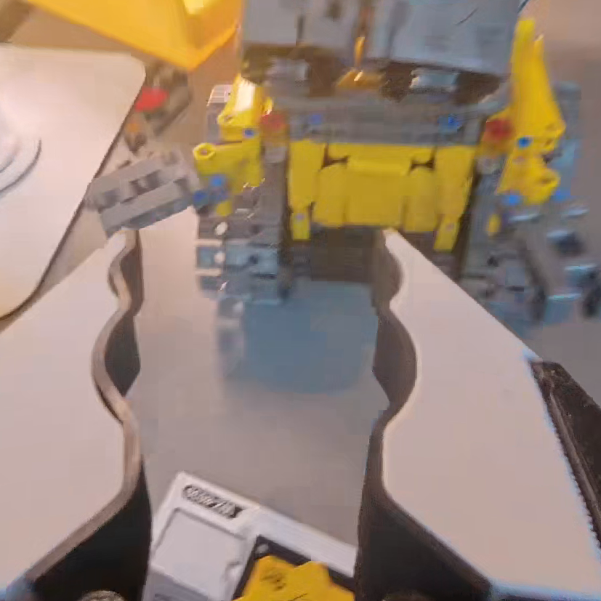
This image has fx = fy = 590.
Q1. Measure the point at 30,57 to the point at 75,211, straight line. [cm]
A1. 16.3 centimetres

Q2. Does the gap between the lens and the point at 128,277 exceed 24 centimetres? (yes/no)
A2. no

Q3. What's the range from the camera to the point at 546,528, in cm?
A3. 7.0 centimetres

